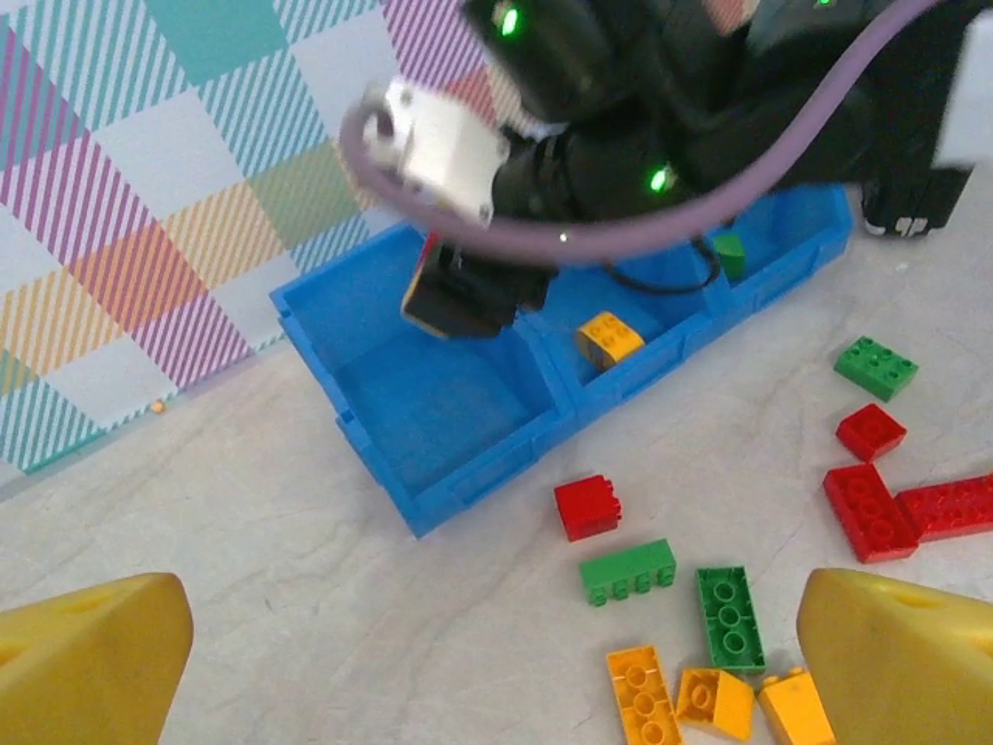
(1) To point the jaws dead-on at the yellow brick at pixel column 716, row 705, how much should they move horizontally and vertically in the gripper's own frame (centimetres)?
Solution: 13.3 cm to the right / 25.6 cm down
(2) Lateral shift needed to align the end effector with the long green brick at pixel column 725, row 596 (centimetres)?
Solution: 15.8 cm to the right
(3) the depth at the yellow brick at pixel column 716, row 705 (centimetres)?
Solution: About 35.3 cm
(4) sideways move needed to align with the green lego at pixel column 646, row 565 (centimetres)?
Solution: 10.6 cm to the right
(5) What is the projected distance from the fingertips to the green lego at pixel column 646, row 565 along the approach direction (centimetres)?
Solution: About 24.2 cm
